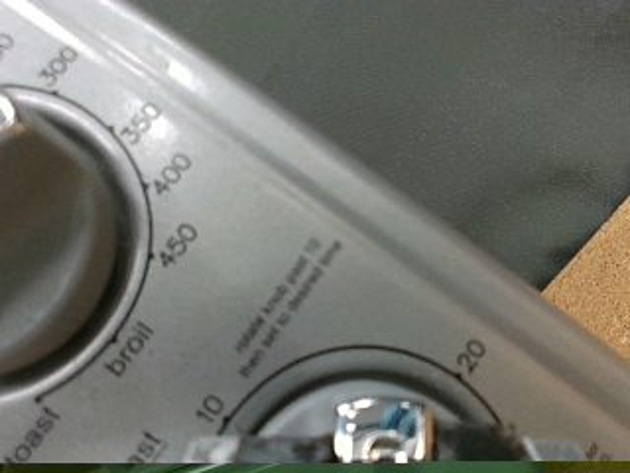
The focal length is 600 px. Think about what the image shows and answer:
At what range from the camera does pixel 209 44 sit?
0.36 m

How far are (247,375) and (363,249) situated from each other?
0.02 m

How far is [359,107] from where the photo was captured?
35.1 centimetres

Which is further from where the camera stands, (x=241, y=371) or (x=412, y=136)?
(x=412, y=136)

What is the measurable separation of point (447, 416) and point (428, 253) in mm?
22

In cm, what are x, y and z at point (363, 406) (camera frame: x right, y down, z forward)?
(0.5, 2.1, 7.4)

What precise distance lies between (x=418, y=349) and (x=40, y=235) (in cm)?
5.0

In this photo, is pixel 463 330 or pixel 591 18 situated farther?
pixel 591 18

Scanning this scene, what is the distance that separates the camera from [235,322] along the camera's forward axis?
0.08m

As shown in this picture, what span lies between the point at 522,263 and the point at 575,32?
5.11 inches

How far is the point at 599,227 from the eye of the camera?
33.3 centimetres

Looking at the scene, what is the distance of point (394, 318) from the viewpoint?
0.265 feet

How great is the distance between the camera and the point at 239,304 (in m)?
0.08

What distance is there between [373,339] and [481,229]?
0.28 meters

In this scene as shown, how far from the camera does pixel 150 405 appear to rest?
0.08 meters

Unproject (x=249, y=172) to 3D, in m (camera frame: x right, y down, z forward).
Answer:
(-0.010, -0.009, 0.082)

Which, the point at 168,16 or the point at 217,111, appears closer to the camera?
the point at 217,111

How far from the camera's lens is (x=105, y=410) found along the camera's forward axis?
76mm

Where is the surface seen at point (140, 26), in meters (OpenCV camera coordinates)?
(-0.026, -0.030, 0.086)

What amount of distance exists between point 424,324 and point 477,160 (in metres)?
0.28

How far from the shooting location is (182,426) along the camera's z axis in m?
0.08
